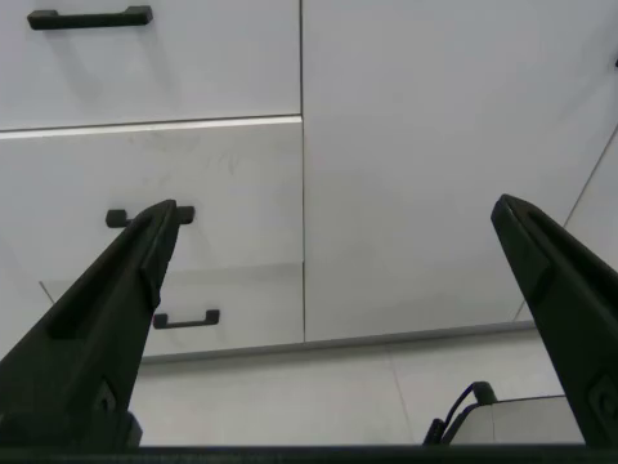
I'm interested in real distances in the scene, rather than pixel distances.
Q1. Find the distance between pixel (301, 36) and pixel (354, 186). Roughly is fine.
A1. 19 cm

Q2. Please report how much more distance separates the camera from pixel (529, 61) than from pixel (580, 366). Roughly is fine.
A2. 37 cm

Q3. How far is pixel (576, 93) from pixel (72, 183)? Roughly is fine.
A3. 60 cm

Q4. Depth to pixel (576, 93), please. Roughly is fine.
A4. 49 cm

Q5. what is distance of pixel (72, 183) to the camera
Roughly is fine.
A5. 48 cm

